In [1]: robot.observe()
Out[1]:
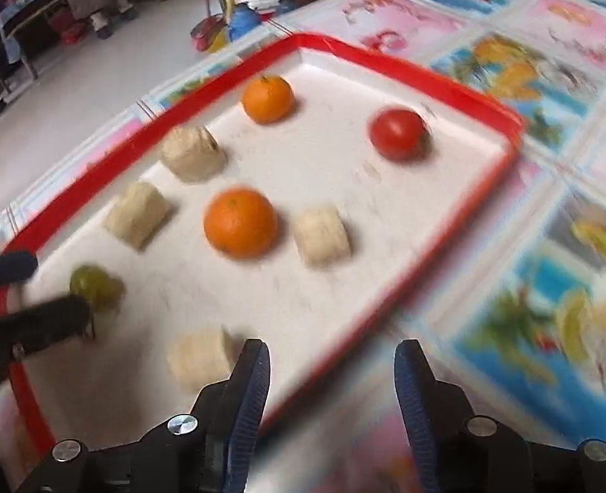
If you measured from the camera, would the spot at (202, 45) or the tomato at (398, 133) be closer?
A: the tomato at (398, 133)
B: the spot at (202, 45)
A
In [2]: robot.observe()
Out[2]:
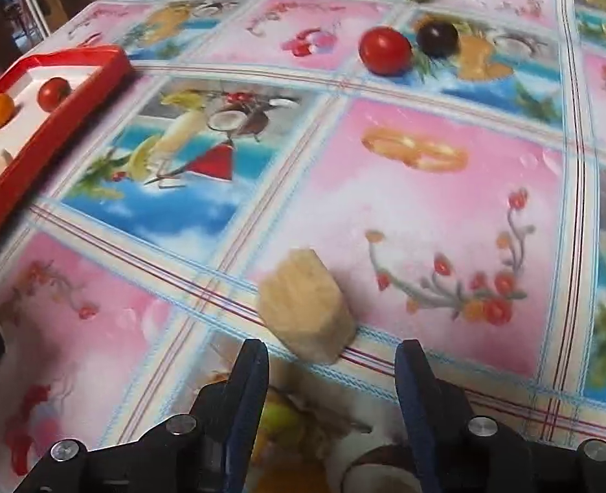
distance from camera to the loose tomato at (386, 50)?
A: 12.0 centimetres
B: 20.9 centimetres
B
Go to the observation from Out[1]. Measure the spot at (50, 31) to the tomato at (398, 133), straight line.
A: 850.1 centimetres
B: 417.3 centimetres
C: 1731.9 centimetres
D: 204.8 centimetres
B
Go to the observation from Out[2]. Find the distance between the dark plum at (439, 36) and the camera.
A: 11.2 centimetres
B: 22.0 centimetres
B
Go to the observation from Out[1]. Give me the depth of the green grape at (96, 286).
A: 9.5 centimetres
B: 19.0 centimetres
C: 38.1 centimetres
B
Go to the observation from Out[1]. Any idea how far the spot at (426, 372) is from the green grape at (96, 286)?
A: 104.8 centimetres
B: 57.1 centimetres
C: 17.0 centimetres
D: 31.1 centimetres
C
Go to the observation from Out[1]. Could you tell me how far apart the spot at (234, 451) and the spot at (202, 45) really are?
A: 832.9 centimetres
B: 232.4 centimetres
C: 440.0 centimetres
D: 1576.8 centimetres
B
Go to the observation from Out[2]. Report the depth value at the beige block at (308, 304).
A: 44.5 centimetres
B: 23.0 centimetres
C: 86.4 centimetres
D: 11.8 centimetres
D
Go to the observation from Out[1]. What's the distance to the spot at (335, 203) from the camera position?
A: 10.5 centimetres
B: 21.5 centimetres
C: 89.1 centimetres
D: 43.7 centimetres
B
